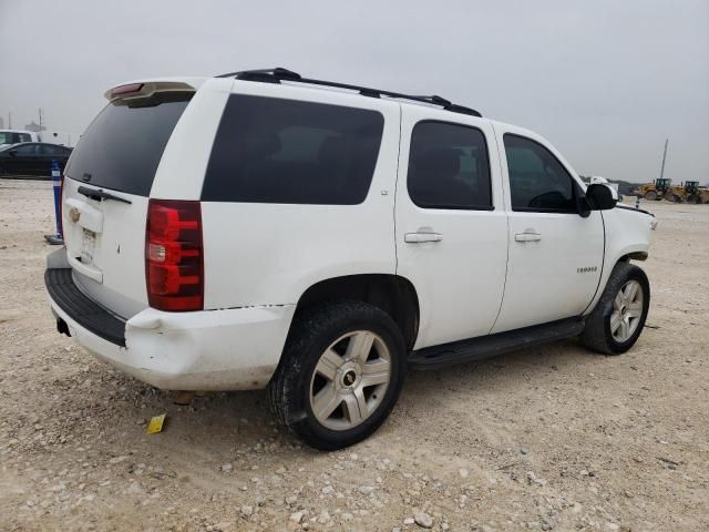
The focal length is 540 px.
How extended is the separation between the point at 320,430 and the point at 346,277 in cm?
79

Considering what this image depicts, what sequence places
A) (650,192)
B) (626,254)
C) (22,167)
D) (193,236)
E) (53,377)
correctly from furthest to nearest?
(650,192) → (22,167) → (626,254) → (53,377) → (193,236)

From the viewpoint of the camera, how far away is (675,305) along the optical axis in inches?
253

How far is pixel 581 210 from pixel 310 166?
2.34 meters

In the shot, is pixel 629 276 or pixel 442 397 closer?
pixel 442 397

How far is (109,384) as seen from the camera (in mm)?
3480

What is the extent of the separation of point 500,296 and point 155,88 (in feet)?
7.63

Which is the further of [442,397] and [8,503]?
[442,397]

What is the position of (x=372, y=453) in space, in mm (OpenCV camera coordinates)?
(97, 994, 2848)

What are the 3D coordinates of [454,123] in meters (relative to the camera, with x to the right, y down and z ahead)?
(0.61, -0.87, 3.28)

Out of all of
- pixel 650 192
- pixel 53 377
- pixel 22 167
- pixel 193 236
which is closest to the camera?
pixel 193 236

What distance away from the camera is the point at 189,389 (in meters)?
2.43

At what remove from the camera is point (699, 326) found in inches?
218

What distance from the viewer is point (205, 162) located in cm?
229

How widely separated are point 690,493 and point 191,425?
2620 millimetres

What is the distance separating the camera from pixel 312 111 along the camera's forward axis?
2.64 meters

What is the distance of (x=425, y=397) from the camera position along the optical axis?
3.58 m

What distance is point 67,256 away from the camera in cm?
319

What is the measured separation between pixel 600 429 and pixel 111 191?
304cm

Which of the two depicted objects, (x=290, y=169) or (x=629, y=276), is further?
(x=629, y=276)

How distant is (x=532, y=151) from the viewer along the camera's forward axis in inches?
150

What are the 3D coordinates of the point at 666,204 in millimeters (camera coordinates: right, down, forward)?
(23146, -4563, 39938)

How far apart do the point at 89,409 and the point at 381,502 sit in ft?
6.04
